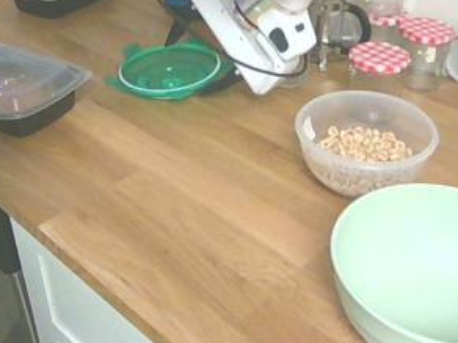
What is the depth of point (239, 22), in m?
0.807
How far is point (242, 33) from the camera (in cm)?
80.7
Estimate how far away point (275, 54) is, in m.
0.776
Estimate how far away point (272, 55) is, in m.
0.779
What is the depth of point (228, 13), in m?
0.809
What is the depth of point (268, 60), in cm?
79.8
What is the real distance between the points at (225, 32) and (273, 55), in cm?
8.4
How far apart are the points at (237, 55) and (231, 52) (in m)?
0.011
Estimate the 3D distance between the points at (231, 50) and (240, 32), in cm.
3.2
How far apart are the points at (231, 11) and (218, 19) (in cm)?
2.3
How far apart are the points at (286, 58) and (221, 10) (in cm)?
11.8
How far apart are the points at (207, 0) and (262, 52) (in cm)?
10.4
